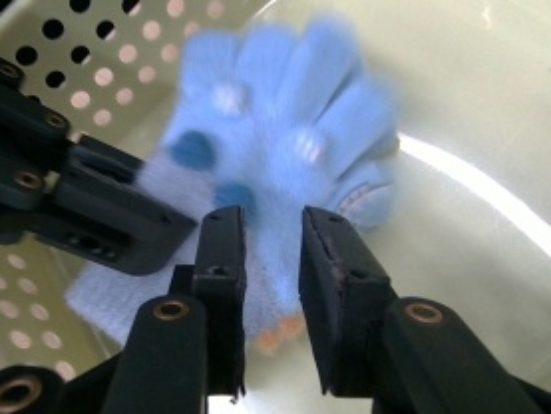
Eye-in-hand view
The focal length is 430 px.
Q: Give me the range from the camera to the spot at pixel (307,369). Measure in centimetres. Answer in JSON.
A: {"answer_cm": 16.3}
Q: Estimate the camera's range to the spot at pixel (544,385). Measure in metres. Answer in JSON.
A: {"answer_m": 0.142}
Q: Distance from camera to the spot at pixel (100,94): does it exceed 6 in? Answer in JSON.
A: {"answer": true}
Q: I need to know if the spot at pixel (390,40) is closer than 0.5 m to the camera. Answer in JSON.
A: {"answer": true}
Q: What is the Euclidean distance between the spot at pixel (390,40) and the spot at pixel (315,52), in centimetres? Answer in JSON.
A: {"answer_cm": 8.6}
